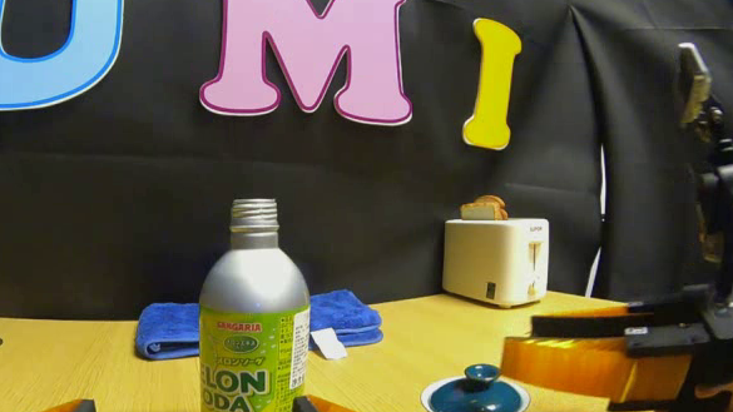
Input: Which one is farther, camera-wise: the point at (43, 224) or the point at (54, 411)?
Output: the point at (43, 224)
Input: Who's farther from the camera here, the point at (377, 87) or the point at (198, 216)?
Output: the point at (377, 87)
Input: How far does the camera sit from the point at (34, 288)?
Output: 37.5 centimeters
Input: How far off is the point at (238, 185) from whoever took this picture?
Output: 50.8 centimeters
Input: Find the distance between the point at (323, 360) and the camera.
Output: 41.9 centimeters
